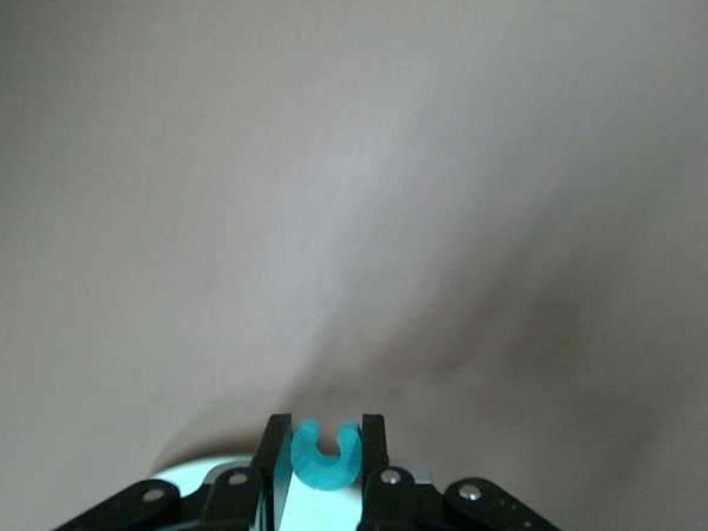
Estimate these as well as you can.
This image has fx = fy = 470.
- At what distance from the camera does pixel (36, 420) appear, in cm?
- 24.2 cm.
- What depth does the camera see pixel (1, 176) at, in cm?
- 23.5 cm.
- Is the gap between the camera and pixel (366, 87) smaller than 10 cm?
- Nope.
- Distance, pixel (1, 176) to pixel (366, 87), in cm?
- 19.1 cm.
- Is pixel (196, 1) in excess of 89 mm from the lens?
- Yep.
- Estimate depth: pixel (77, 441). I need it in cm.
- 24.0 cm.
